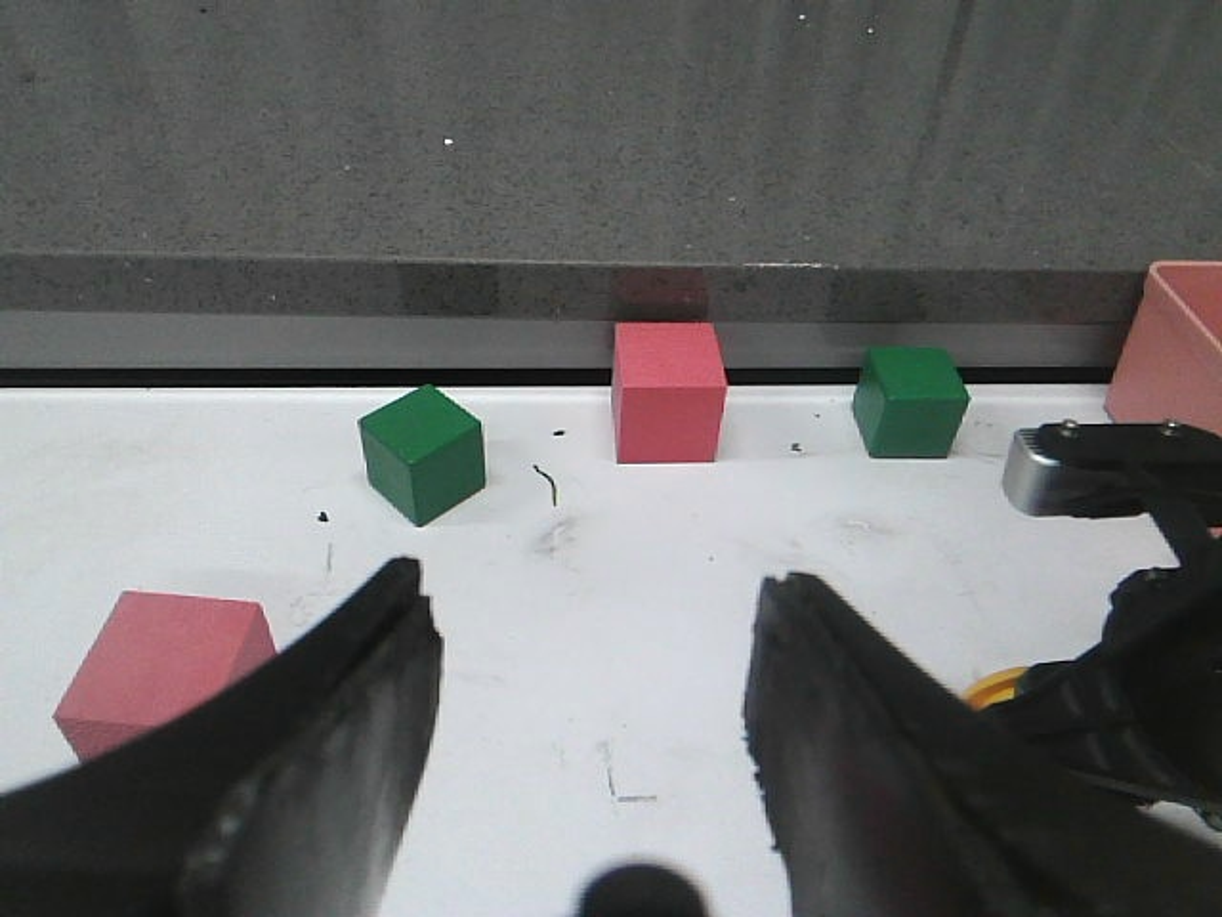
Determine whether the pink cube at x=669, y=383 is narrower than 4cm.
nope
How far back from the lens is the pink cube at x=669, y=383? Round it. Reply in plain English.
Maybe 51cm.
